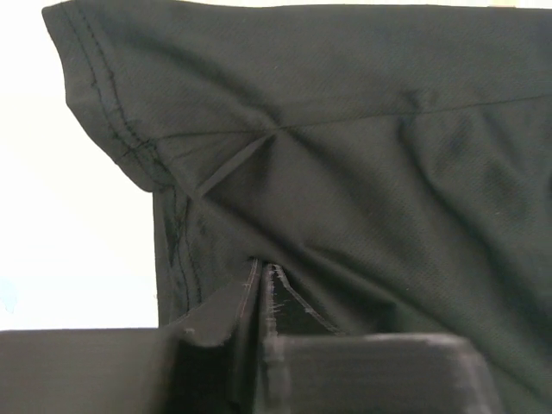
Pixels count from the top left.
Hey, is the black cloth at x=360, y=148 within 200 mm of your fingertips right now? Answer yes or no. Yes
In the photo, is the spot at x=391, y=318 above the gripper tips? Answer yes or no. No
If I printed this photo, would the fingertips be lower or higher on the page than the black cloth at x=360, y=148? Lower
